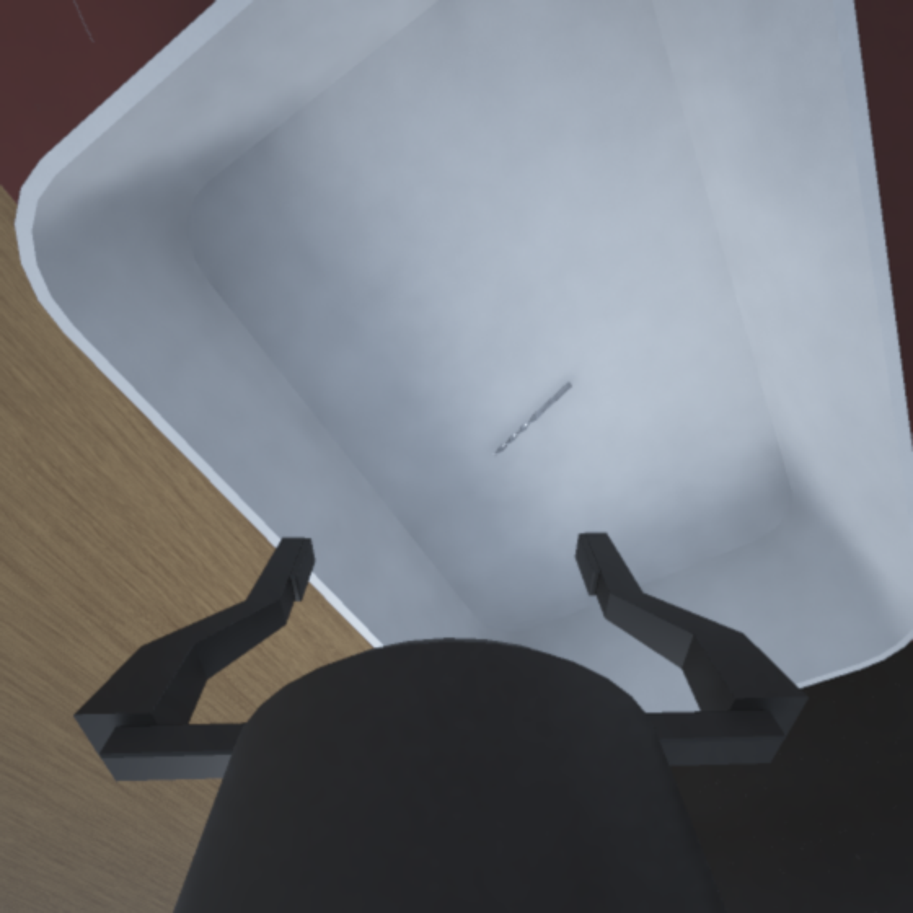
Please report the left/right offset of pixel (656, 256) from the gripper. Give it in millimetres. About 95 millimetres to the right, I think.
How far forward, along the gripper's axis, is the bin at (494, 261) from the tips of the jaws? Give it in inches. Roughly 4.5 inches ahead of the tips.
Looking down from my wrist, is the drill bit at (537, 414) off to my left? No.
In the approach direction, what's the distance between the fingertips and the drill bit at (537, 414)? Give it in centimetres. Looks like 11.1 centimetres.
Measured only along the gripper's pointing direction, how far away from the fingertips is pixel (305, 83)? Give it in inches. Estimated 3.8 inches.
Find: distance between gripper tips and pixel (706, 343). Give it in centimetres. About 17.2 centimetres.
